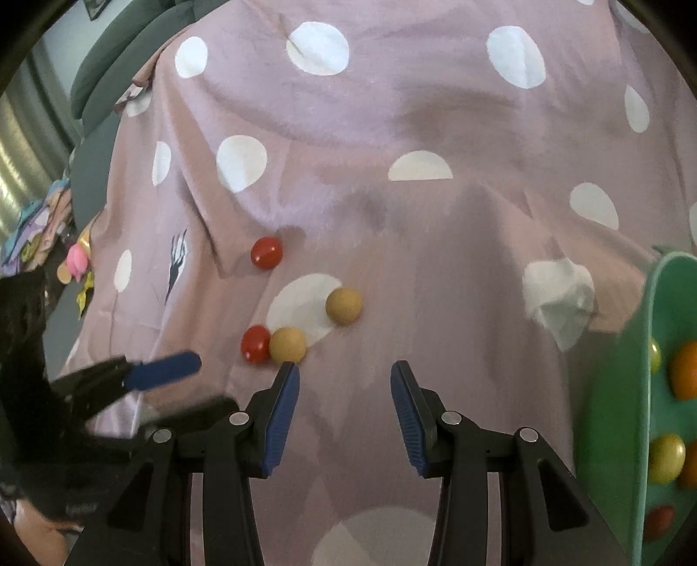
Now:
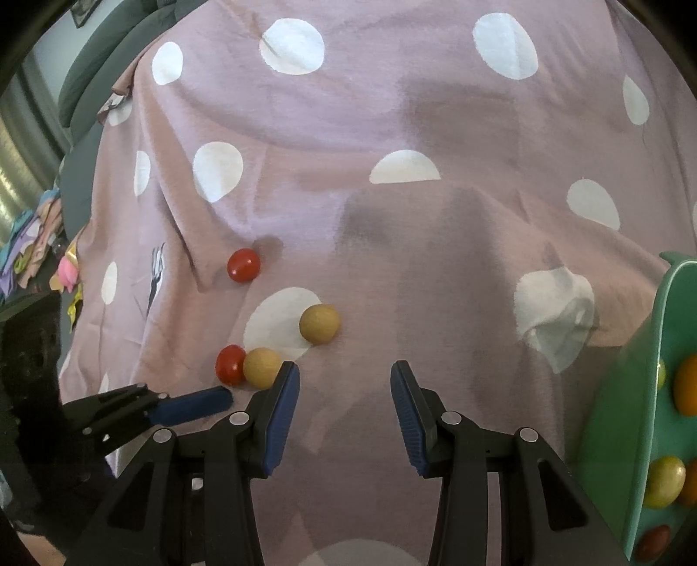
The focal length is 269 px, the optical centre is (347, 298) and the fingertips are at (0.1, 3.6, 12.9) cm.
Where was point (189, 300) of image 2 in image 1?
[210, 285]
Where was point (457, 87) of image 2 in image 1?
[470, 93]
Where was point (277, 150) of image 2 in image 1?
[299, 145]
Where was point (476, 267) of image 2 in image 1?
[486, 256]
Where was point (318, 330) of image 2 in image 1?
[342, 311]
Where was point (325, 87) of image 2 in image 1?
[347, 88]
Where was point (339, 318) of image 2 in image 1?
[361, 300]
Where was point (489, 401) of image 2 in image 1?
[500, 375]
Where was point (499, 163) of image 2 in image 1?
[507, 163]
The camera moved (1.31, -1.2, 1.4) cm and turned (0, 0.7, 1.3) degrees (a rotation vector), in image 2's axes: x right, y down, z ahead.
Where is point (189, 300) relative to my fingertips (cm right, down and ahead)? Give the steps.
Same point in image 1: (210, 285)
Lens distortion: too large to triangulate
Depth ≈ 23.2 cm
Right of the camera ≈ -15.5 cm
Down from the camera ≈ 0.2 cm
Offset = (right, down, depth) - fingertips = (-15.5, 0.2, 23.2) - (0.1, 3.6, 12.9) = (-15.6, -3.4, 10.3) cm
Between the fingers? no
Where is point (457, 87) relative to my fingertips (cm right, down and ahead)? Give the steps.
Same point in image 1: (470, 93)
Lens distortion: too large to triangulate
Depth ≈ 17.0 cm
Right of the camera ≈ 9.9 cm
Down from the camera ≈ -18.9 cm
Offset = (right, down, depth) - fingertips = (9.9, -18.9, 17.0) - (0.1, 3.6, 12.9) = (9.8, -22.5, 4.1) cm
Between the fingers? no
